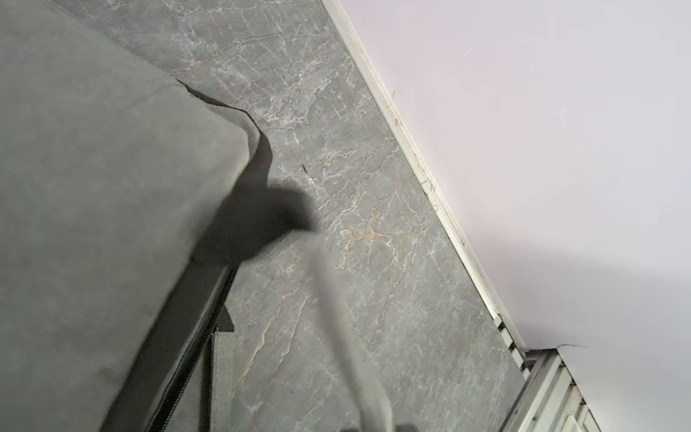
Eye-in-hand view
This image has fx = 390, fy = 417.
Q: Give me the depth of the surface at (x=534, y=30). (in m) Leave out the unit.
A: 0.364
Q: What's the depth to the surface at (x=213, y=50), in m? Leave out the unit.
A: 0.366
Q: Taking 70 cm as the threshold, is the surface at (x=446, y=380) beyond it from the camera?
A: No
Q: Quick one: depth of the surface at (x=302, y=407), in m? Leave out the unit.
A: 0.313
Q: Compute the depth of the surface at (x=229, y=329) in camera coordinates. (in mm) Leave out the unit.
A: 300
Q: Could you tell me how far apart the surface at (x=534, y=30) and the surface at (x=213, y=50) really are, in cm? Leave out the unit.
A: 30.1
